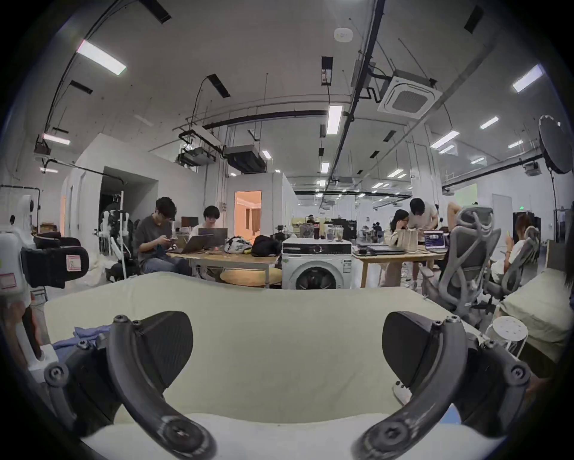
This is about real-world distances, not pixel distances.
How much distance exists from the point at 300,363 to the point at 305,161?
29.789 ft

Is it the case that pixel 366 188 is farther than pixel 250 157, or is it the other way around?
pixel 366 188

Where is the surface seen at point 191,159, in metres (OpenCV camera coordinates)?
(-3.396, -2.527, 5.107)

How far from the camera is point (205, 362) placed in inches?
14.31

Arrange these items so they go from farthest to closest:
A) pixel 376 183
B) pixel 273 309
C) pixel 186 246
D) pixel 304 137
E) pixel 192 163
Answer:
pixel 376 183 → pixel 304 137 → pixel 192 163 → pixel 186 246 → pixel 273 309

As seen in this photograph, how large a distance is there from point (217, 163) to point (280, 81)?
12.454 ft

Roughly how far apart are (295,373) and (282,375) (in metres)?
0.038

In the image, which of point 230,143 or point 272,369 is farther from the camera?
point 230,143

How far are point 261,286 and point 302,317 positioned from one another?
32.47 inches

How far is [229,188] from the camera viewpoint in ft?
21.259

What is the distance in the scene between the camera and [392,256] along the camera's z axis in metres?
1.253

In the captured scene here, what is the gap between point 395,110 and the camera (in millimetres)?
2312

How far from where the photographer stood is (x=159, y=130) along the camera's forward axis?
15.854ft

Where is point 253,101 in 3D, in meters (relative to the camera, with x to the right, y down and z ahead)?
(-1.123, -4.309, 4.570)

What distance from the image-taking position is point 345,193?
26.925ft

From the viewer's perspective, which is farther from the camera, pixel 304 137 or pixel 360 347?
pixel 304 137

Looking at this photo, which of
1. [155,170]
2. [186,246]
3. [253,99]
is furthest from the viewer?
[253,99]

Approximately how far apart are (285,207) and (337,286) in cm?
588.3

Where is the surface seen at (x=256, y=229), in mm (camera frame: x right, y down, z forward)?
(-1197, -19, 6651)

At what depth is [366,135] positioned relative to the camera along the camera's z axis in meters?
6.392

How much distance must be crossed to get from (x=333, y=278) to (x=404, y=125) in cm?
734.5

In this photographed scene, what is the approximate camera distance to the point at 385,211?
7.628 meters

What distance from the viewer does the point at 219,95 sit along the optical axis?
4.156 metres
